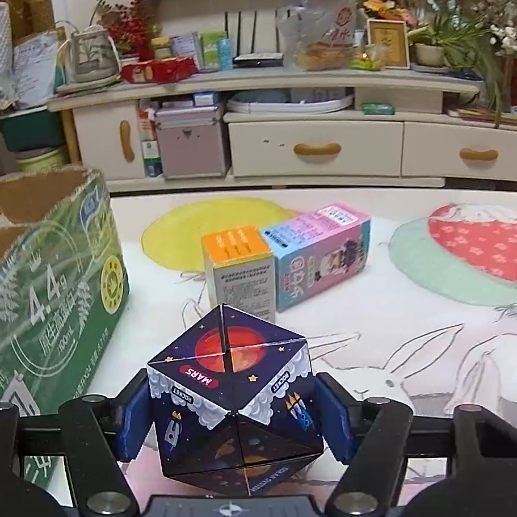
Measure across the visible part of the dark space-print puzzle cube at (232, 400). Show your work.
Actual size ≈ 5.1 cm
Endpoints: (151, 412), (313, 389)
Apparent size = sqrt((313 - 151)^2 + (412 - 389)^2) = 164 px
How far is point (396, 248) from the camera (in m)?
0.34
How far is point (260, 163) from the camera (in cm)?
126.1
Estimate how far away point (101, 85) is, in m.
1.22
